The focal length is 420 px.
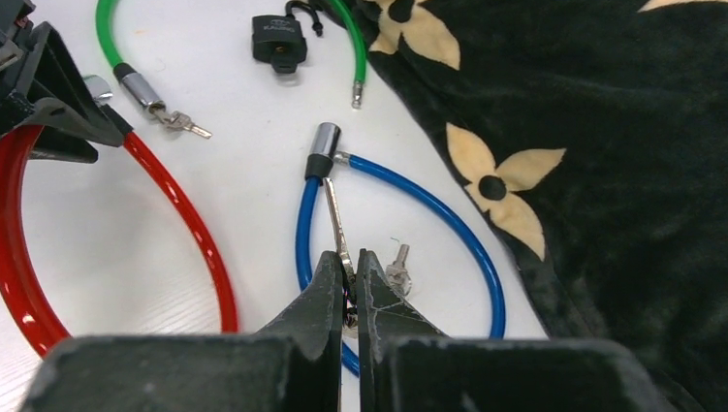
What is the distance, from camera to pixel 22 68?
0.592 ft

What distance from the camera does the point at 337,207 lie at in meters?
0.371

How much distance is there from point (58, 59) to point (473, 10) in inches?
12.50

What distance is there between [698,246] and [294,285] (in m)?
0.303

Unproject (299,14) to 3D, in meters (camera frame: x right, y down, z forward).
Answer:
(-0.077, -0.227, 0.495)

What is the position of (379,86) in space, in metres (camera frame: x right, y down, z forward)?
(0.017, -0.133, 0.471)

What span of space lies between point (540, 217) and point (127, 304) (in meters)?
0.358

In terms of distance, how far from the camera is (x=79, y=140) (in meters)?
0.261

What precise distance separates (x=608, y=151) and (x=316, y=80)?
0.937 feet

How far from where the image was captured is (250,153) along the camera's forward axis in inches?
15.03

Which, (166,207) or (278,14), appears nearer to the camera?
(166,207)

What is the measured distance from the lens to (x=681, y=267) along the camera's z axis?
317 millimetres

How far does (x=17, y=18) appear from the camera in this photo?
0.200m

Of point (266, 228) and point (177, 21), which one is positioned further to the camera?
point (177, 21)

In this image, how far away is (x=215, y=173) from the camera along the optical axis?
36.2 cm

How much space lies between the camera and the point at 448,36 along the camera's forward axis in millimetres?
392

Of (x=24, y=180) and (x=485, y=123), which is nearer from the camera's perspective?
(x=24, y=180)

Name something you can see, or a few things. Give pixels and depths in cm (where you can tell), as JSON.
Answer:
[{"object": "thin silver key", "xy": [334, 215]}, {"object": "black-and-silver lock barrel", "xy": [320, 143], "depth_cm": 38.2}]
